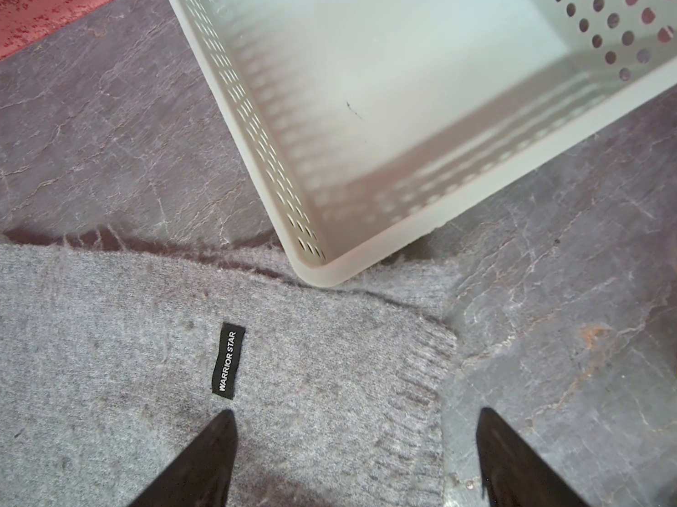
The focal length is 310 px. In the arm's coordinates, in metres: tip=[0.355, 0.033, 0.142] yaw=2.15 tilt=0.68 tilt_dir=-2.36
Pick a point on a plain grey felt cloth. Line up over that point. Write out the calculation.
Plain grey felt cloth: at (70, 342)
Spot straight below the gripper: (383, 371)
Offset right in the picture ≈ -0.266 m
Offset up in the picture ≈ 0.017 m
Picture right, in the arm's axes = (cos(yaw), sin(yaw)) = (cos(2.15), sin(2.15)) = (-0.547, 0.837)
Picture up, in the arm's axes = (-sin(yaw), cos(yaw)) = (-0.837, -0.547)
Move = offset right × picture right + offset up × picture up = -0.266 × (-0.547, 0.837) + 0.017 × (-0.837, -0.547) = (0.131, -0.232) m
Goal = tip + move = (0.355, 0.033) + (0.131, -0.232) = (0.486, -0.199) m
Length of the move = √(0.131² + (-0.232)²) = 0.266 m
Already lined up (within 0.02 m)? 0.266 ≥ 0.02, so no
